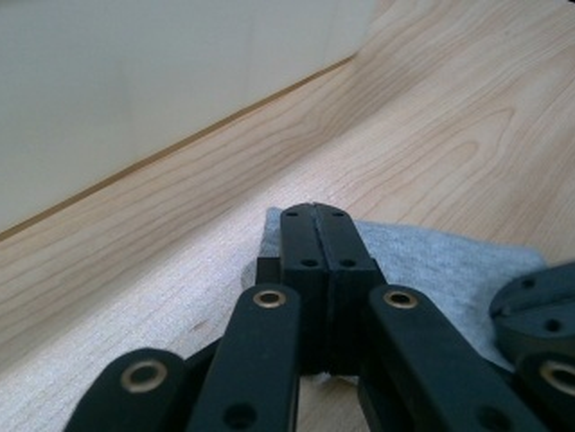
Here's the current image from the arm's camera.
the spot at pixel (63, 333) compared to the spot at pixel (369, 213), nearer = spot at pixel (63, 333)
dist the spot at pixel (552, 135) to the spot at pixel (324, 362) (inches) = 8.0
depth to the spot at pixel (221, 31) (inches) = 5.5
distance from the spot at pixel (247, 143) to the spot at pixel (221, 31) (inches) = 1.9
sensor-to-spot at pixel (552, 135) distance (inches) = 8.4
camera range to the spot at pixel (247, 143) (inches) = 6.8
